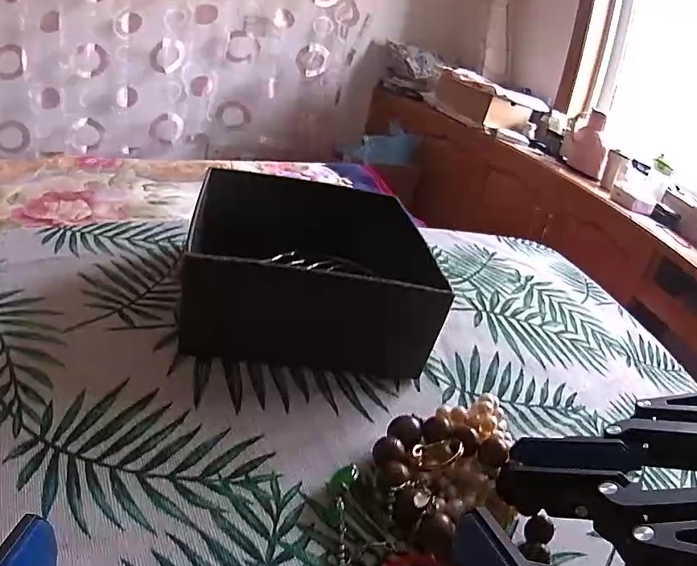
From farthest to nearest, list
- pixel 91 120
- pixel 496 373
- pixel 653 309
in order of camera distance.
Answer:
pixel 91 120 > pixel 653 309 > pixel 496 373

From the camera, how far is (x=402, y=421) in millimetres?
207

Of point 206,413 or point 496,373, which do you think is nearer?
point 206,413

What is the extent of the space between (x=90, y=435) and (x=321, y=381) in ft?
0.375

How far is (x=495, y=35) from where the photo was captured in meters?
1.964

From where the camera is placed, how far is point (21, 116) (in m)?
1.583

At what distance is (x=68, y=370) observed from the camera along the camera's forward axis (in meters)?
0.201

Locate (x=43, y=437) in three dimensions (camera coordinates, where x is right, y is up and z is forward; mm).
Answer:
(-123, -60, 166)

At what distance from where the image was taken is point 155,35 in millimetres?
1706

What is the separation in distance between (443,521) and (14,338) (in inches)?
8.66

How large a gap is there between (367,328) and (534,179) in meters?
1.490

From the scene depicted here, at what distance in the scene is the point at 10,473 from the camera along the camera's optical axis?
14.6 cm

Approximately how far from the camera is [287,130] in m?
2.151

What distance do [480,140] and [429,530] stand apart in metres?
1.751

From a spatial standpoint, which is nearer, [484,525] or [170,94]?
[484,525]

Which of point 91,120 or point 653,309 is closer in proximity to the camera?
point 653,309

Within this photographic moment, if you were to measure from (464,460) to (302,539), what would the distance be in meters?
0.075

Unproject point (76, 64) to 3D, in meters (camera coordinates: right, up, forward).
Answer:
(-0.994, 0.917, 1.602)

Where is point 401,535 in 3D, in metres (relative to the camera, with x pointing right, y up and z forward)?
(0.024, -0.097, 0.175)

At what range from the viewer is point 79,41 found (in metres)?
1.562

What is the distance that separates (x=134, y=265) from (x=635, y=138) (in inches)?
80.41

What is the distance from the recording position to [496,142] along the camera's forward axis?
167.6 centimetres

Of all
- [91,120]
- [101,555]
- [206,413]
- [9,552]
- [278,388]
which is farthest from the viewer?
[91,120]
